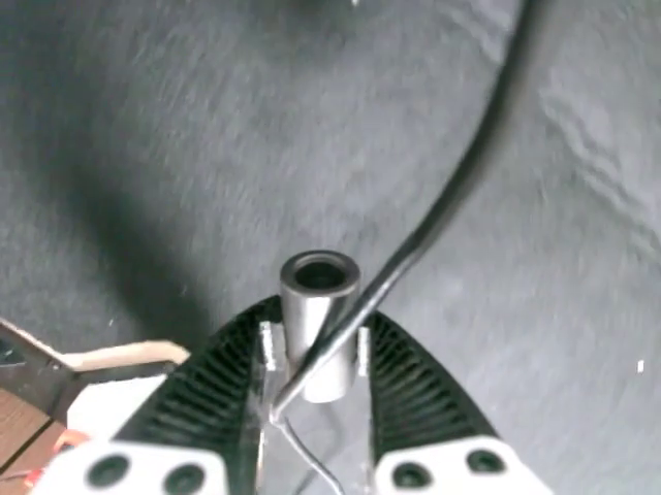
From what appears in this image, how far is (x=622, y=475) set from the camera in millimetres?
305

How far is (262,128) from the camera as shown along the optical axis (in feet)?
0.668

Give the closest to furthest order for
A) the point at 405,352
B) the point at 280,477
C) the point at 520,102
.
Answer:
the point at 405,352 < the point at 520,102 < the point at 280,477

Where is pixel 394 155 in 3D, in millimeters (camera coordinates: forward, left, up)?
(208, -30, 38)

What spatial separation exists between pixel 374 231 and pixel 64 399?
211mm

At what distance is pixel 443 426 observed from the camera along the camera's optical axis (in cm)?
8.6

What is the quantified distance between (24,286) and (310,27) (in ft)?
0.636

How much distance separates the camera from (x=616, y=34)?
0.601 ft

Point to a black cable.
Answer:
[454,186]

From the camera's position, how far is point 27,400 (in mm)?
279

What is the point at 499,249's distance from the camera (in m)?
0.229

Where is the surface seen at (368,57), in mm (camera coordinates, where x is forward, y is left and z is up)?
(189, -17, 74)

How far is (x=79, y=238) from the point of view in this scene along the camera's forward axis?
0.230 meters

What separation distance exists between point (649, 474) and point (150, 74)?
37.6 centimetres

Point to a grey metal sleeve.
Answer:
(318,294)

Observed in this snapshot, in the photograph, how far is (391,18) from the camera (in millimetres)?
182

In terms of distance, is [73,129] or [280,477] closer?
[73,129]

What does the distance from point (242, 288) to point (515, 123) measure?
15.1 centimetres
